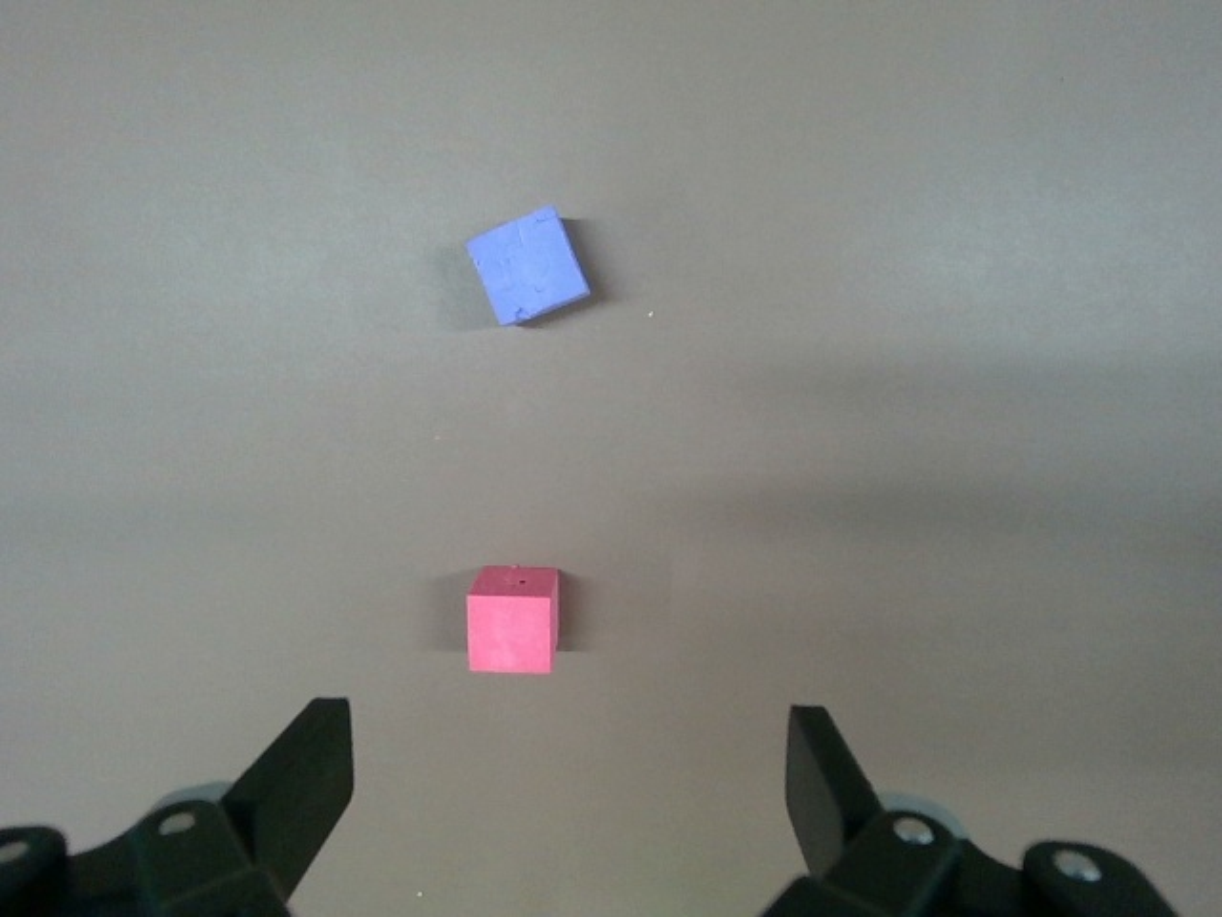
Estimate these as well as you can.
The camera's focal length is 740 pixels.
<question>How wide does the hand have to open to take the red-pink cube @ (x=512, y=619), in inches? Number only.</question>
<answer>2.6</answer>
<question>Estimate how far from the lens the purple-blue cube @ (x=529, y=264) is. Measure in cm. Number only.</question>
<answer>47.5</answer>
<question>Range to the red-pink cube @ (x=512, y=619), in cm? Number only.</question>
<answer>52.3</answer>
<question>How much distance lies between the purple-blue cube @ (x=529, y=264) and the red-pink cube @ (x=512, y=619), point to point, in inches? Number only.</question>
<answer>9.6</answer>
